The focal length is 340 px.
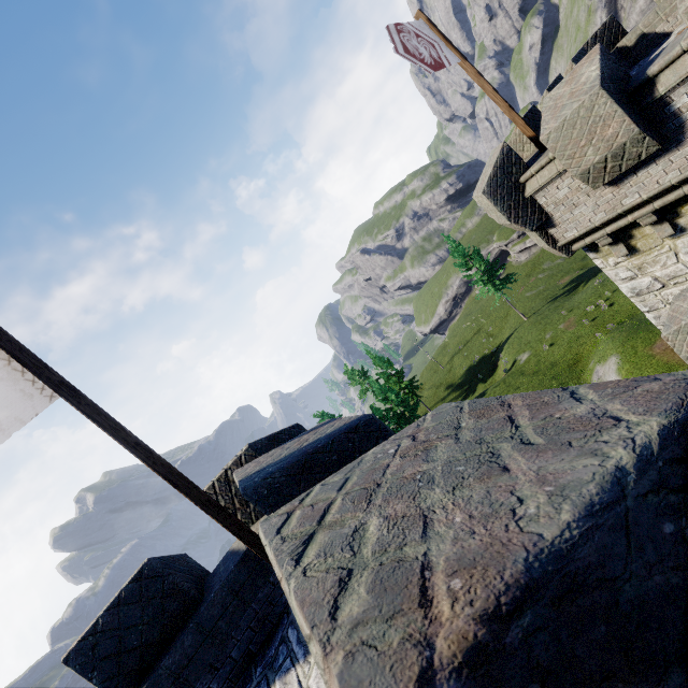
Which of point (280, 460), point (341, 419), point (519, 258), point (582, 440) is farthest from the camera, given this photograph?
point (519, 258)

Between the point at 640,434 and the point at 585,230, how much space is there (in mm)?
10354

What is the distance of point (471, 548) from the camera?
0.75m

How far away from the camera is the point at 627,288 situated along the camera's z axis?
9.99m

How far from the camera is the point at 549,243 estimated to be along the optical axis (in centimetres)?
973

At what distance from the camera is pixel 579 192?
8492mm

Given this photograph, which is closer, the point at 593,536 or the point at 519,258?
the point at 593,536

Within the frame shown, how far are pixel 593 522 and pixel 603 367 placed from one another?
3005 centimetres

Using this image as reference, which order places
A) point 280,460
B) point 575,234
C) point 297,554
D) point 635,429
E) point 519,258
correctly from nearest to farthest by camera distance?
point 635,429 → point 297,554 → point 280,460 → point 575,234 → point 519,258

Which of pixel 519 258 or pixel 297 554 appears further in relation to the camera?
pixel 519 258

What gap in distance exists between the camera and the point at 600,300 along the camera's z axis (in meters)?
32.6

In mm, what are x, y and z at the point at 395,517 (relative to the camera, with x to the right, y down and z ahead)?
(157, 533, 1056)

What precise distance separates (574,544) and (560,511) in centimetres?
7

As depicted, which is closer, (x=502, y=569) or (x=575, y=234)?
(x=502, y=569)

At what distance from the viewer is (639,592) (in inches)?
26.7

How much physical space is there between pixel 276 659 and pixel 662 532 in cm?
527

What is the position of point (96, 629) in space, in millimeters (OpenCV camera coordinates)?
(-3177, 3659, 4410)

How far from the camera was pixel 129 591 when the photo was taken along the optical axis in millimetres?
4609

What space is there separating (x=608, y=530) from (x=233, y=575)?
5.44m

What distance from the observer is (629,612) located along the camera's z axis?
660 mm

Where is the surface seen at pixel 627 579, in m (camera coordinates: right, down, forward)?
(0.56, 0.46, 0.68)

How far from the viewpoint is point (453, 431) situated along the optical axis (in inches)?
61.8

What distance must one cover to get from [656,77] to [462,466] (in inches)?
367
